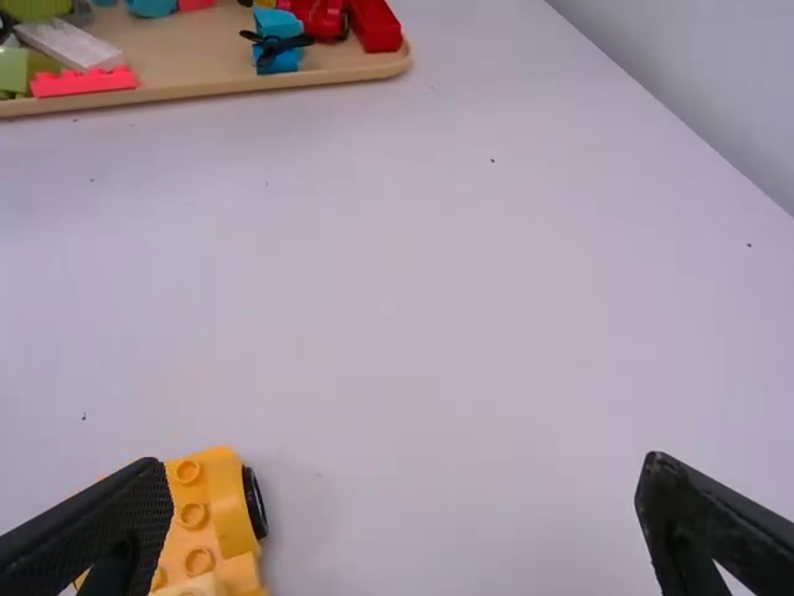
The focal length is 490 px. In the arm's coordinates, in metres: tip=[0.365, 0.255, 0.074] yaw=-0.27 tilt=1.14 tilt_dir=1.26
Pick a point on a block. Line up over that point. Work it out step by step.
Block: pixel (72, 81)
Where the gripper would land: (382, 587)
Gap right in the image ≈ -0.223 m
Gap up in the image ≈ 0.302 m
Image right, in the arm's axes = (cos(yaw), sin(yaw)) = (cos(-0.27), sin(-0.27)) = (0.964, -0.267)
Image up, in the arm's axes = (-sin(yaw), cos(yaw)) = (0.267, 0.964)
Move = gap right × image right + gap up × image up = -0.223 × (0.964, -0.267) + 0.302 × (0.267, 0.964) = (-0.134, 0.351) m
Goal = tip + move = (0.365, 0.255) + (-0.134, 0.351) = (0.231, 0.606) m
Distance to move = √((-0.134)² + 0.351²) = 0.376 m
Lined up already (within 0.02 m)? 0.376 ≥ 0.02, so no
